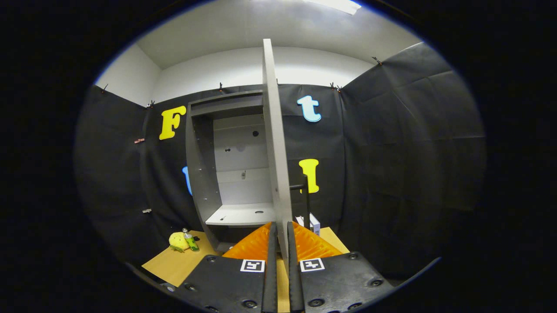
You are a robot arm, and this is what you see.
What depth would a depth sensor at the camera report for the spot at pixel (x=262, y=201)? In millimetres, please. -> Roughly 811 millimeters.
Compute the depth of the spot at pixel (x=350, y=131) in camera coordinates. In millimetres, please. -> Roughly 1029 millimeters.
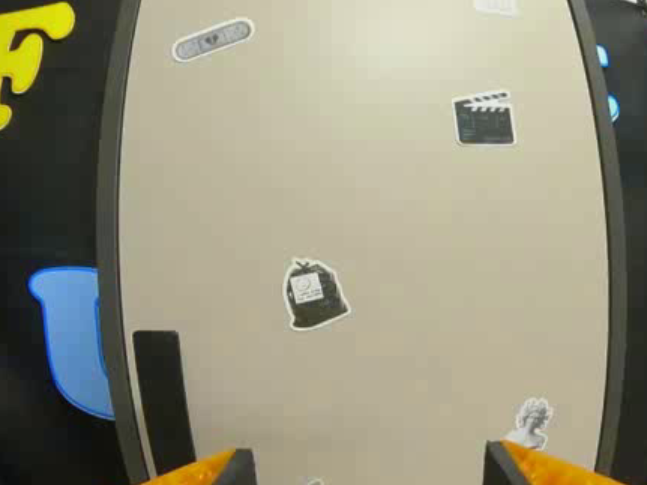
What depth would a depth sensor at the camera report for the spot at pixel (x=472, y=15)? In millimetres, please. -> Roughly 319 millimeters.
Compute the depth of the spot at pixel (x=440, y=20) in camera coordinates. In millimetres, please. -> Roughly 319 millimeters.
